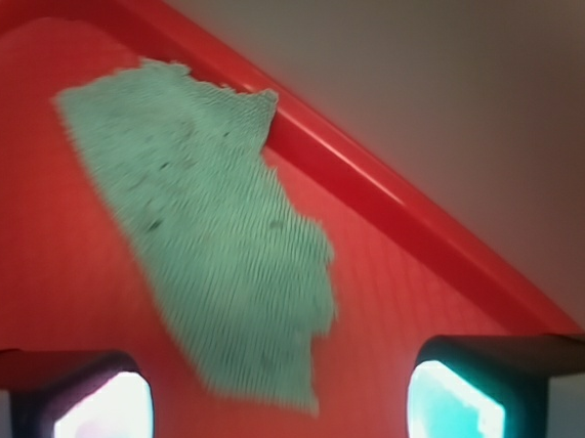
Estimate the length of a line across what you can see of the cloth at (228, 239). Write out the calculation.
True size ≈ 16.8 cm
Opposite edges: (147, 60), (306, 410)
Size in pixels = √((306 - 147)² + (410 - 60)²) = 384 px
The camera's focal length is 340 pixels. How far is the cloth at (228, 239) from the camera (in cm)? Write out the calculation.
Depth = focal length × true size / size in pixels = 340 × 16.8 / 384 = 14.9 cm
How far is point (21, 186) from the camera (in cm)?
13.2
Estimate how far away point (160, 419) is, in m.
0.131
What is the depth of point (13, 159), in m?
0.133
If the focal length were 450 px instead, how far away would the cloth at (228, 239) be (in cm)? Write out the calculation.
Depth = focal length × true size / size in pixels = 450 × 16.8 / 384 = 19.7 cm
